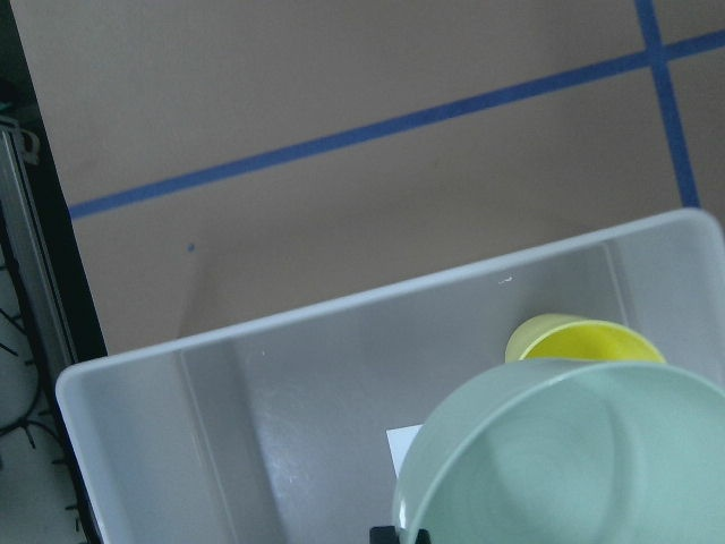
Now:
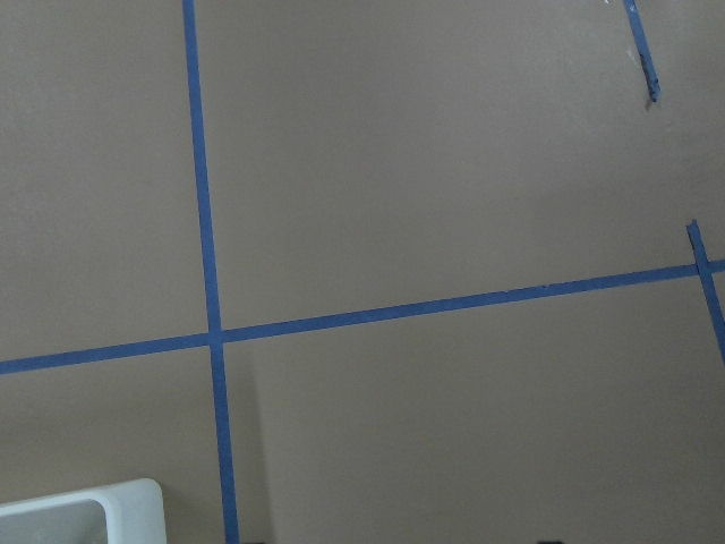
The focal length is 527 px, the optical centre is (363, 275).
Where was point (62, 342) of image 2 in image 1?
[462, 82]
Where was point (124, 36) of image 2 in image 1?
out of view
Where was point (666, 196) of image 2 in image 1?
out of view
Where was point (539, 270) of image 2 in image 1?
out of view
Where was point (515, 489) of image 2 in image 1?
out of view
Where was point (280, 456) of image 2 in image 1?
out of view
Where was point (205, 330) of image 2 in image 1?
[645, 43]
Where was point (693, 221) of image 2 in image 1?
out of view
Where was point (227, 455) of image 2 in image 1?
[689, 195]
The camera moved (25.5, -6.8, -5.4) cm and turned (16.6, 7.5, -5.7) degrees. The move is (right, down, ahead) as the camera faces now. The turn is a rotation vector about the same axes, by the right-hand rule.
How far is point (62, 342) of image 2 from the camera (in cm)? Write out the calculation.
In image 1: (462, 82)
Lens distortion: small
Without the rotation = (462, 82) rotated by (-16.6, -7.5, 5.7) degrees = (398, 251)
Shift in x = 398 - 62 = 336 px
Pixels from centre = 398 - 363 = 35 px
Depth = (focal length · move right - pixels from centre · move ahead) / shift = (527 · 25.5 - 35 · (-5.4)) / 336 = (13438.5 - (-189)) / 336 = 13627.5 / 336 = 40.6 cm
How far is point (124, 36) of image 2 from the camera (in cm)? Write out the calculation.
In image 1: out of view, so can't triangulate
Estimated depth ≈ 45.8 cm
